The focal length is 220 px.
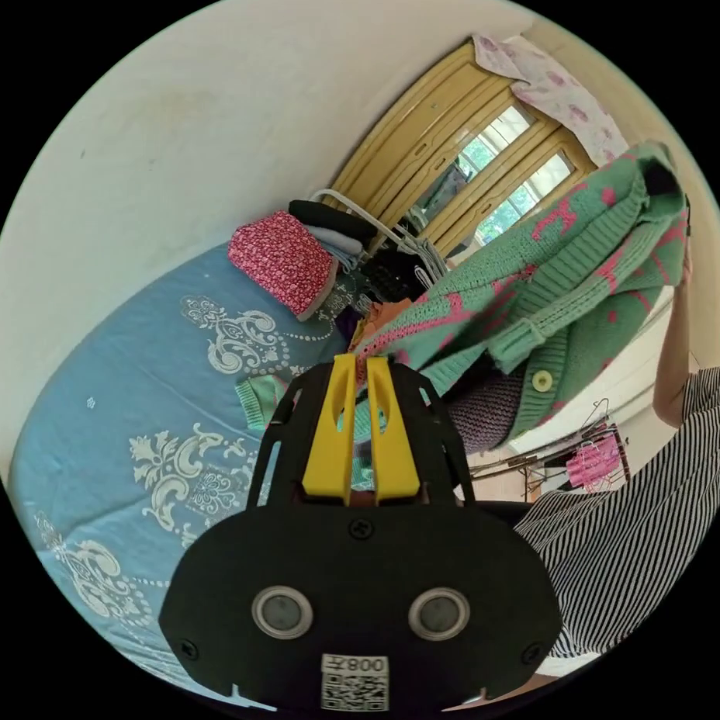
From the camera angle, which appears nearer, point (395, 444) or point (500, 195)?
point (395, 444)

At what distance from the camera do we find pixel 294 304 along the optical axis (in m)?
0.837

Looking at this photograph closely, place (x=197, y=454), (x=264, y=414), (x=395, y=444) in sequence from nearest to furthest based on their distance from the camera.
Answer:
1. (x=395, y=444)
2. (x=197, y=454)
3. (x=264, y=414)

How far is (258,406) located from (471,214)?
68.47 inches

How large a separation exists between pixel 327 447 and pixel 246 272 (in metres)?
0.907

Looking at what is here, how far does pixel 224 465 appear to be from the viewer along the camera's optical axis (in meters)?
0.433

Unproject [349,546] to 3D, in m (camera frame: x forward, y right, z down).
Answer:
(0.042, -0.003, 0.046)

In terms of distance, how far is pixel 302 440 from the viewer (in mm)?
74

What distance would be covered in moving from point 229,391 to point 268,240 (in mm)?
611

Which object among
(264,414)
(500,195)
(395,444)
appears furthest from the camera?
(500,195)

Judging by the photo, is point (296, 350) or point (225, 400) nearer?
point (225, 400)

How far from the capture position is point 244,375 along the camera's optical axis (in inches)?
22.50

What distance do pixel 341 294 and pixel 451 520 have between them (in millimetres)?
1140

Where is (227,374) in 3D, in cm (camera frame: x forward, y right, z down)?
(53.1, -36.0, 3.8)

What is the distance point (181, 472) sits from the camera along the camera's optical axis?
1.049 feet

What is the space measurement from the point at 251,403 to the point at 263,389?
0.053 meters

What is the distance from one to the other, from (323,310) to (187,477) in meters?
0.824

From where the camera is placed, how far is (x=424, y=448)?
0.071 m

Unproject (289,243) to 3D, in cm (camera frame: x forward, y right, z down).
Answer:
(82.7, -30.2, -49.7)

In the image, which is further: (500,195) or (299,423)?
(500,195)

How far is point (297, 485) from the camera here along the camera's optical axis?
0.061 m

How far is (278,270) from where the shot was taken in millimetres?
780

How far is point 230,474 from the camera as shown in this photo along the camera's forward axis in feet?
1.443
